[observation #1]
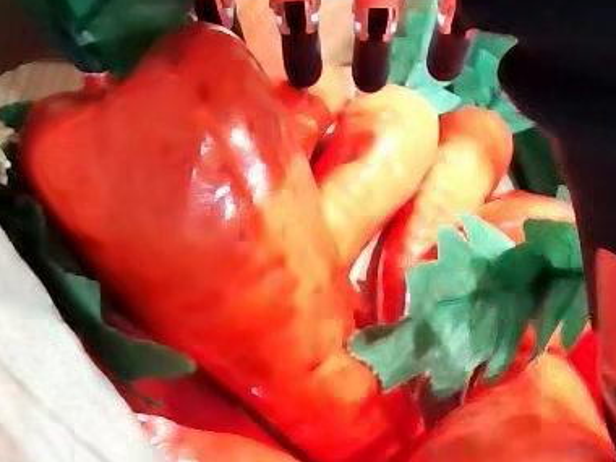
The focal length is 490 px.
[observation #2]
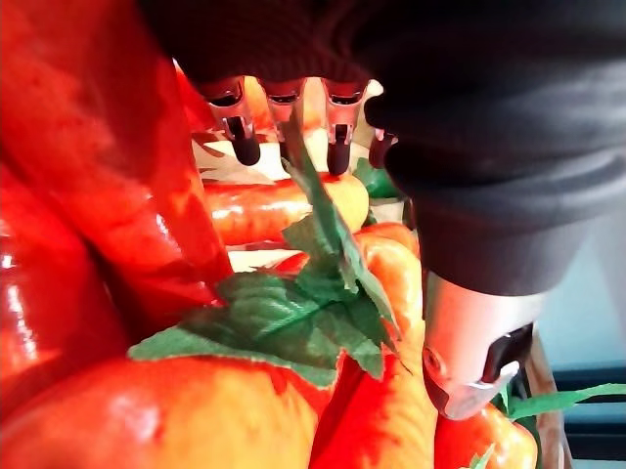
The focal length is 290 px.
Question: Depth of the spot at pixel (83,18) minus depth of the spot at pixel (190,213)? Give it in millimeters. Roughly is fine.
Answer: -37

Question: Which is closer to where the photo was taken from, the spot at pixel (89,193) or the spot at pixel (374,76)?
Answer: spot at pixel (374,76)

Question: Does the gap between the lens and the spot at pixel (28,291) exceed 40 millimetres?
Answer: Yes

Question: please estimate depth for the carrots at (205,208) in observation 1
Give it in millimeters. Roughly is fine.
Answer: 94

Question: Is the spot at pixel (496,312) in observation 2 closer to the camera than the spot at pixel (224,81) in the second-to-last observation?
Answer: Yes

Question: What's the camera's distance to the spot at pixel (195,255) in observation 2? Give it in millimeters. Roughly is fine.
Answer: 106

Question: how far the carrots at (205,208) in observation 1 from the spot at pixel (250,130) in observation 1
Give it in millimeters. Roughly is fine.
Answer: 18

